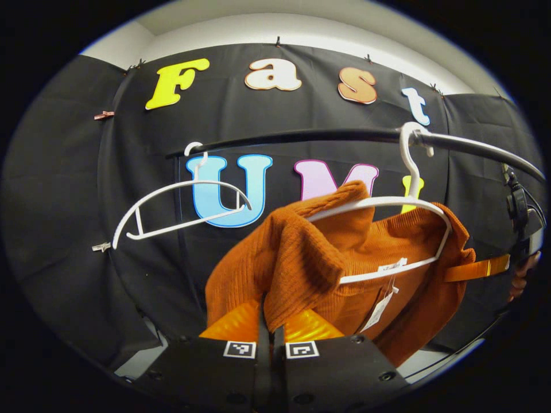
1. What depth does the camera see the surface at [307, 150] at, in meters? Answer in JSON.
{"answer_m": 0.667}
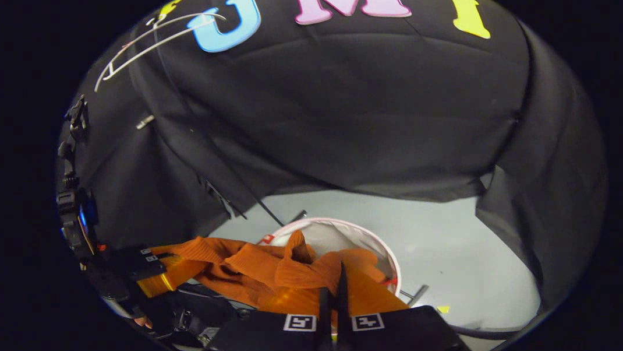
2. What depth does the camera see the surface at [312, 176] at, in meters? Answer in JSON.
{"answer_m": 0.965}
